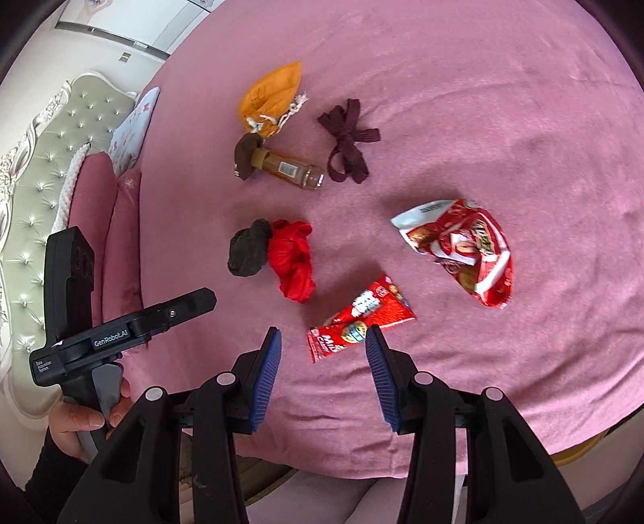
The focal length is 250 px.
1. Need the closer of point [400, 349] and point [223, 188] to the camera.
point [400, 349]
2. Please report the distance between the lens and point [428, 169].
approximately 198 millimetres
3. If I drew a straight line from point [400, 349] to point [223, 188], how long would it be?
approximately 348 millimetres
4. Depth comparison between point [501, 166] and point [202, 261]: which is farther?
point [202, 261]
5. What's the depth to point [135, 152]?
approximately 704 millimetres
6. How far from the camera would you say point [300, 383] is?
approximately 260 millimetres
